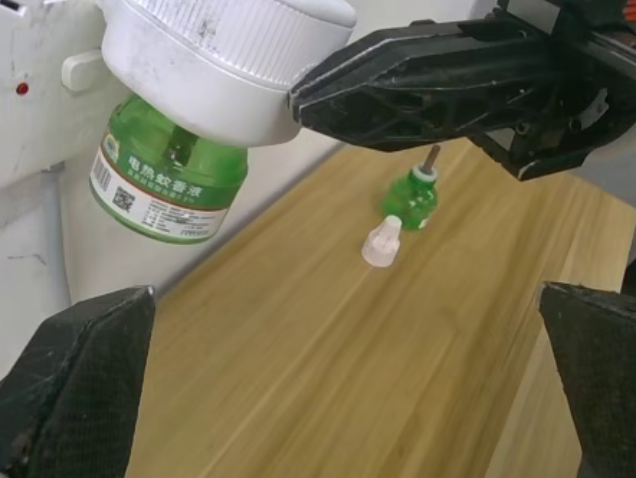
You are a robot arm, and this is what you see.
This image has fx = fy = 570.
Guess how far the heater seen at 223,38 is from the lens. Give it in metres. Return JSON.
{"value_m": 0.132}
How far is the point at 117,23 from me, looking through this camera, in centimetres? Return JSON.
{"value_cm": 14.8}
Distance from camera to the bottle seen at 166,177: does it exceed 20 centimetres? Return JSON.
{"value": false}
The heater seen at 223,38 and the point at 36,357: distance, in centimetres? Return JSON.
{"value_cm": 8.8}
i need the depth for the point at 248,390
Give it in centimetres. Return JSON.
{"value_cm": 34.7}
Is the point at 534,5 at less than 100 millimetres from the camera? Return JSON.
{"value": false}
